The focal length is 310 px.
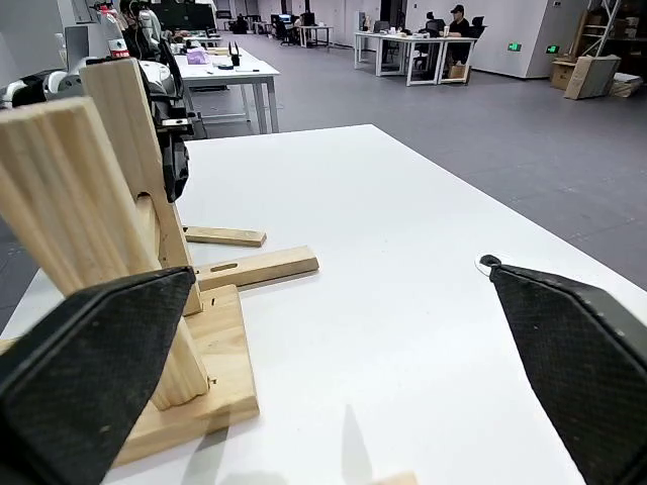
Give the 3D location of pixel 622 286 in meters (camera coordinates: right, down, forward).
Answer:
(0.353, 0.036, 0.374)

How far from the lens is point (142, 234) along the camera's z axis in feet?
0.50

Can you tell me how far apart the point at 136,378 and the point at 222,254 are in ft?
1.29

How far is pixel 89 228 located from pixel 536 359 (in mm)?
181

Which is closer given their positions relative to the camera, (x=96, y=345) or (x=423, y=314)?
(x=96, y=345)

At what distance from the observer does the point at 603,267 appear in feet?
1.32

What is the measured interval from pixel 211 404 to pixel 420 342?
0.20 m

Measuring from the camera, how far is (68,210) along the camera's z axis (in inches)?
5.32

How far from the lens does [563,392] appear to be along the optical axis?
6.8cm

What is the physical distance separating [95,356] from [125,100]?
0.801 feet

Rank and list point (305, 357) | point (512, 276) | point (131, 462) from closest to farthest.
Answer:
point (512, 276) → point (131, 462) → point (305, 357)

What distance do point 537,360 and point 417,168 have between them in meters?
0.68

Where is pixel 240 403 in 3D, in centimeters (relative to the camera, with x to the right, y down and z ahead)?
(-7.6, 11.8, 24.8)

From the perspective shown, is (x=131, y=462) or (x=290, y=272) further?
(x=290, y=272)

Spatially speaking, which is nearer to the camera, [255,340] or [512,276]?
[512,276]

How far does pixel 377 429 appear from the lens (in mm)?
254

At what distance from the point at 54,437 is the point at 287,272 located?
1.167 feet

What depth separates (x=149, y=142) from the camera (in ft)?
0.81

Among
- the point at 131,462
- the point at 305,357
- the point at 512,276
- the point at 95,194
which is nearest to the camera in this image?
the point at 512,276

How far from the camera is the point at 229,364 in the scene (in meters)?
0.27

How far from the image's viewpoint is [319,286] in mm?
393

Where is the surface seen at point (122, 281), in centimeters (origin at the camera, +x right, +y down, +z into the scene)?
(-5.1, 0.6, 7.4)

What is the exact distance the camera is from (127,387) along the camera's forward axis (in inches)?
2.76
